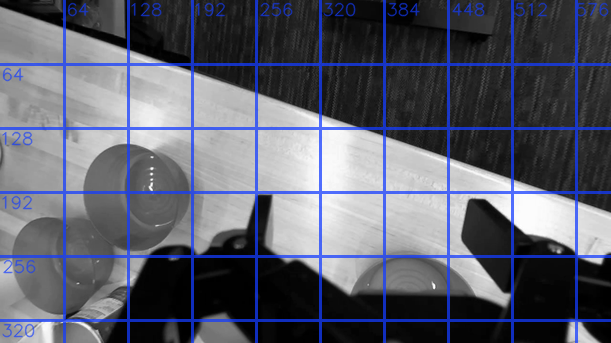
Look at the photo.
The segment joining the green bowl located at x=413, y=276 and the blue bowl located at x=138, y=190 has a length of 34.0 centimetres.
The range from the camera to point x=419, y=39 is 110.0 centimetres.
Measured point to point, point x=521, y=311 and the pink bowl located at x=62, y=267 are 53.5 centimetres apart.
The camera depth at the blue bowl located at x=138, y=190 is 43.5 centimetres.
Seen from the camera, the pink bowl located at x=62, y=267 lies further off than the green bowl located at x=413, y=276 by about 8.5 centimetres.
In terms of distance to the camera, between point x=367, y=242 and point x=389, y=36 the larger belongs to point x=389, y=36.
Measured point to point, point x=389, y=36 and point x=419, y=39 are 9.5 centimetres apart.
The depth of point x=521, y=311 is 7.9 centimetres.
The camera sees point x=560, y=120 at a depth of 103.3 centimetres.
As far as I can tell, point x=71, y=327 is 38.2 centimetres from the camera.
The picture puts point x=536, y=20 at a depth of 102.0 centimetres.
